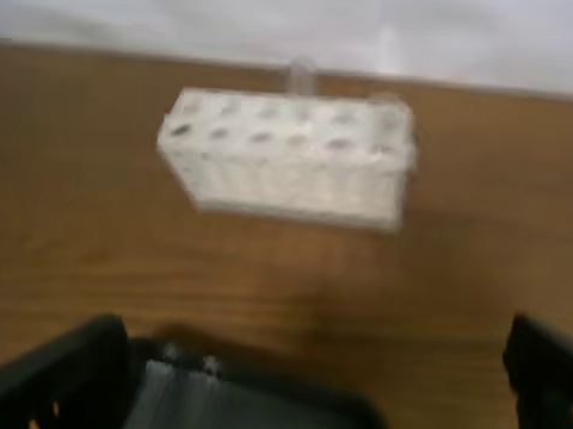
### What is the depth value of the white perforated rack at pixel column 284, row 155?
From the viewpoint of this photo, the white perforated rack is 274 millimetres away.

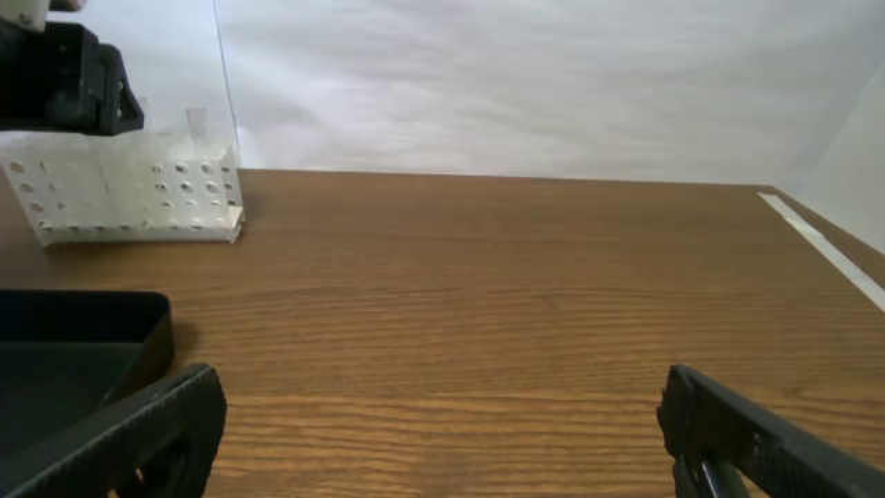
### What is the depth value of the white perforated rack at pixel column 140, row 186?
From the viewpoint of this photo, the white perforated rack is 408 millimetres away.

